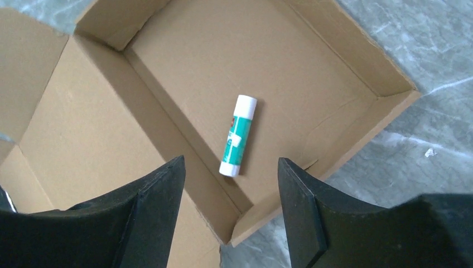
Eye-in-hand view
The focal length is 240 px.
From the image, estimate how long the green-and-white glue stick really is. 8 cm
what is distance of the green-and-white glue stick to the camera 24 cm
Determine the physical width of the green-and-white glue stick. 2 cm
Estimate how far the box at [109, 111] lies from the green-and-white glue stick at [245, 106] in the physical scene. 13 cm
